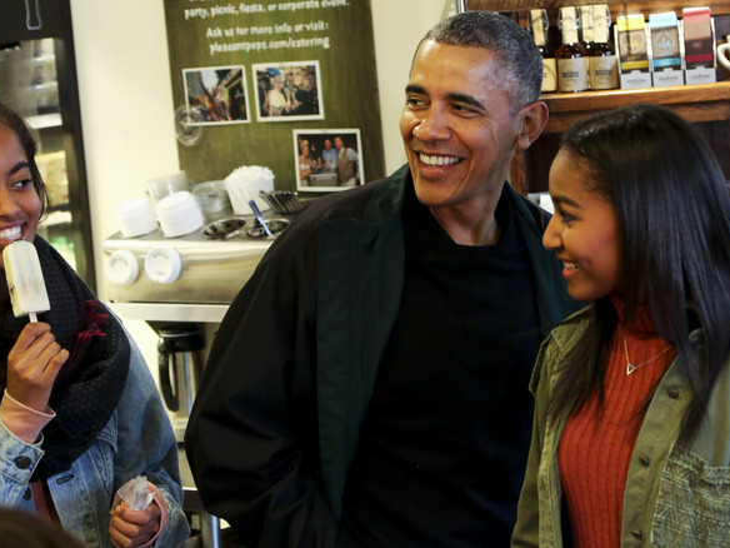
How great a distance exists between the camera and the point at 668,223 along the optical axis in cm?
149

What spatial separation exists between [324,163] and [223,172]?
0.41m

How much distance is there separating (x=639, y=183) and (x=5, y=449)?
1109 millimetres

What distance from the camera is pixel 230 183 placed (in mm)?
3713

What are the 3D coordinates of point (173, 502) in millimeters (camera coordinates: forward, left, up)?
(2050, 377, -448)

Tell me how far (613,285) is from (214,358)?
2.49 ft

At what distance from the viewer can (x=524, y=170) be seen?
313 cm

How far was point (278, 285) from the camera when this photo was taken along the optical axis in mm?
1884

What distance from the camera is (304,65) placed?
3877 millimetres

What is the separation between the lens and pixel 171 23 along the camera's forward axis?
3.99 m

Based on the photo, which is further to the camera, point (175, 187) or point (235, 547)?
point (175, 187)

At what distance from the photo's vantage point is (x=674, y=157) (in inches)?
59.2

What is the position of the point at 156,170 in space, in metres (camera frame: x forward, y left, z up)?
(4.10, 0.82, 0.41)

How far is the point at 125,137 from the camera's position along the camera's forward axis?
13.4 feet

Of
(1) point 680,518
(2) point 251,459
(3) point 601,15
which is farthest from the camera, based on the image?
(3) point 601,15

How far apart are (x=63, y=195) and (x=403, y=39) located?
1482 mm

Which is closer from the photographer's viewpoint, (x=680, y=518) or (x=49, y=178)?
(x=680, y=518)

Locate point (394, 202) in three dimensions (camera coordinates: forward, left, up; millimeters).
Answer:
(1961, -55, 135)

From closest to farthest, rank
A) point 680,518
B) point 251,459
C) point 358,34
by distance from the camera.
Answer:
point 680,518 → point 251,459 → point 358,34

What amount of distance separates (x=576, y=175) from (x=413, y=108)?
0.48m

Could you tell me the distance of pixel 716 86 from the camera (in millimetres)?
2973

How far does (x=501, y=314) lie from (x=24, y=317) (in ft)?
2.92

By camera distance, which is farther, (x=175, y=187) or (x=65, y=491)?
(x=175, y=187)
